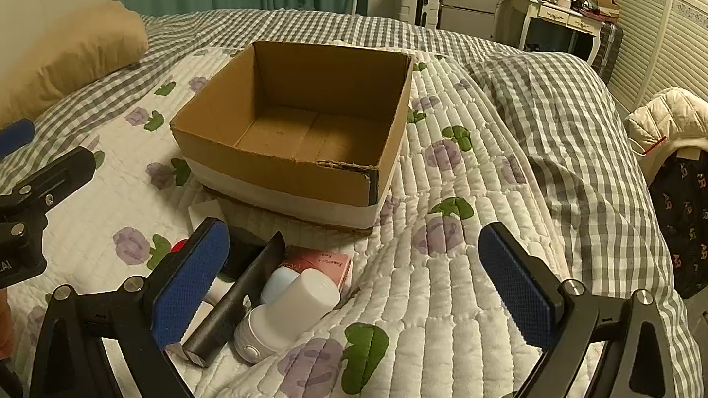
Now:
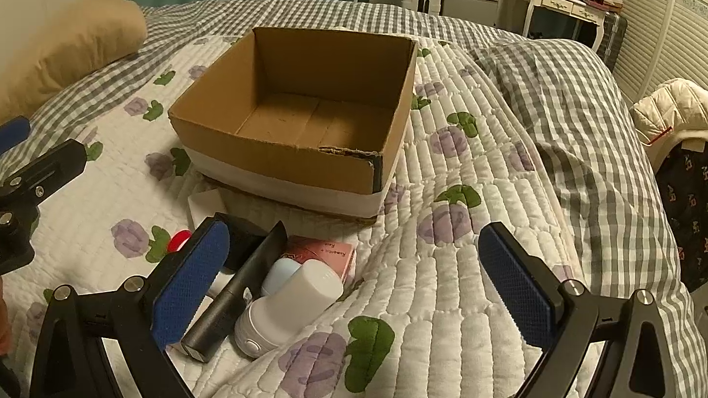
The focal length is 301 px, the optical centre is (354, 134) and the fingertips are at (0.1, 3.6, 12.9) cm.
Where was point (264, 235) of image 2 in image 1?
[263, 245]
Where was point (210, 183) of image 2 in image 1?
[210, 194]
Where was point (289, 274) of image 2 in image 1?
[287, 283]
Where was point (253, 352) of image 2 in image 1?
[252, 358]
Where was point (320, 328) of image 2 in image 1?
[318, 334]
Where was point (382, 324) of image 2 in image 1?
[378, 330]
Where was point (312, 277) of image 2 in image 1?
[310, 286]
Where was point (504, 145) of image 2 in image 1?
[497, 158]
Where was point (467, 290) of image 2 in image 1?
[459, 298]
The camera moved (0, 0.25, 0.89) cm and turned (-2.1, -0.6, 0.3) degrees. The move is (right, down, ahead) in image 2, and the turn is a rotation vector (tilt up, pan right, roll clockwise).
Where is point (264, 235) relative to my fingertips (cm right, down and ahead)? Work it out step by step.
In image 1: (263, 245)
Lens distortion: small
With the camera's turn undone = (263, 245) rotated by (2.1, 0.6, -0.3) degrees = (268, 233)
Shift in x = 268 - 264 = 4 px, too small to triangulate
Depth by eye ≈ 24.9 cm
Right of the camera ≈ -8.1 cm
Down from the camera ≈ 9.0 cm
From the fingertips = (right, down, depth) - fingertips = (-8.1, 9.0, 24.9) - (0.1, 3.6, 12.9) = (-8.2, 5.4, 12.0) cm
Between the fingers? no
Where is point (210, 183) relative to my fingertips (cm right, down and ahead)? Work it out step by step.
In image 1: (210, 194)
Lens distortion: too large to triangulate
Depth by eye ≈ 32.7 cm
Right of the camera ≈ -17.3 cm
Down from the camera ≈ 5.9 cm
From the fingertips = (right, down, depth) - fingertips = (-17.3, 5.9, 32.7) - (0.1, 3.6, 12.9) = (-17.4, 2.3, 19.8) cm
Between the fingers? no
